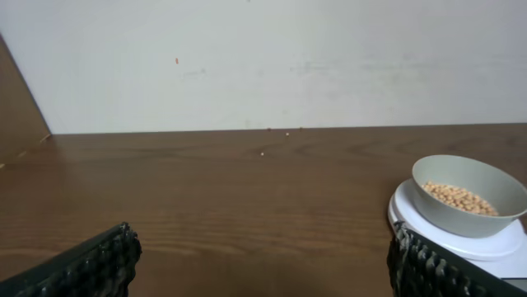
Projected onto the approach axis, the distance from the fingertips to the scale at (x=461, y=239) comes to 15.6 cm.
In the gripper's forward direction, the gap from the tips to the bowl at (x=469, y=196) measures 21.9 cm.
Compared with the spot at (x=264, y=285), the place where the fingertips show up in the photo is higher.
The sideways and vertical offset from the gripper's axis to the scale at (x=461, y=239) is 22.5 cm to the right and 15.4 cm down.
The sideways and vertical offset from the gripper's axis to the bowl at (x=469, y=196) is 27.2 cm to the right and 14.0 cm down.
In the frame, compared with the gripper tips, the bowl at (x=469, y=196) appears higher.
